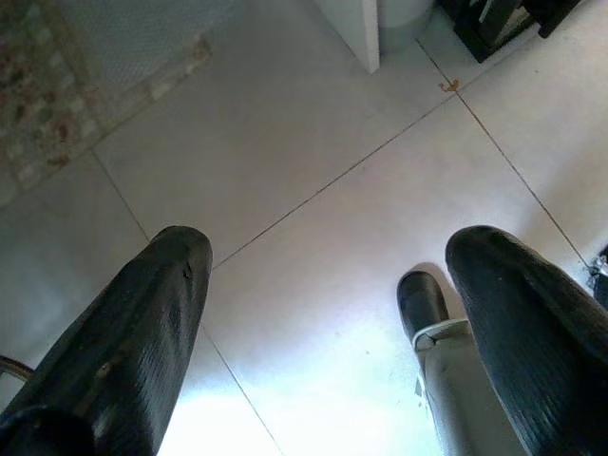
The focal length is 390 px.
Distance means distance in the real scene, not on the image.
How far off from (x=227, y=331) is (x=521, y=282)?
0.637m

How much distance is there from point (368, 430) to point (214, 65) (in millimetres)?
667

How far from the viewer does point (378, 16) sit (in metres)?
0.476

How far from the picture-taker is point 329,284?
24.54 inches

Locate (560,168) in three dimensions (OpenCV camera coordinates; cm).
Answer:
(37.2, -8.7, 56.0)

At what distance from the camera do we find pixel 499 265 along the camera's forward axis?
78 millimetres

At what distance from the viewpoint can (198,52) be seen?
668mm

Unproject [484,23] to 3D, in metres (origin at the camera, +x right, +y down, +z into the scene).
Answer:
(0.234, -0.271, 0.505)

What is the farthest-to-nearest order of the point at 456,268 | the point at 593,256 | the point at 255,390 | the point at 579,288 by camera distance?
the point at 255,390
the point at 593,256
the point at 456,268
the point at 579,288

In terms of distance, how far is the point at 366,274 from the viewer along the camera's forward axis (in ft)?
2.010

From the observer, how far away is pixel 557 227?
0.563 m

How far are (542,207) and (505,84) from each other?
194 millimetres

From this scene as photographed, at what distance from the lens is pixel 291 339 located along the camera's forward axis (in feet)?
2.092

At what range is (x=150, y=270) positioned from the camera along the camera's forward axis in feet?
0.239

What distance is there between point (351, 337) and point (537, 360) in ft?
1.884

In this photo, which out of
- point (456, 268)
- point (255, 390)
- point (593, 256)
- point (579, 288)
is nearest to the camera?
point (579, 288)

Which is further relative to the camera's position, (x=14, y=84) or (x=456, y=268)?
(x=14, y=84)

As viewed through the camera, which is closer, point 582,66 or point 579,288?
point 579,288

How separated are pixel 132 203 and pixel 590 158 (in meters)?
0.746

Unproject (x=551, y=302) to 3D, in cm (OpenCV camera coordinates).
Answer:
(4.1, 1.3, 6.5)

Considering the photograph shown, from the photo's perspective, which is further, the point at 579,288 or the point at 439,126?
the point at 439,126

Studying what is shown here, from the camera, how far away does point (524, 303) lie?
70mm

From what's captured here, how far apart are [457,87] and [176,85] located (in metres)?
0.474
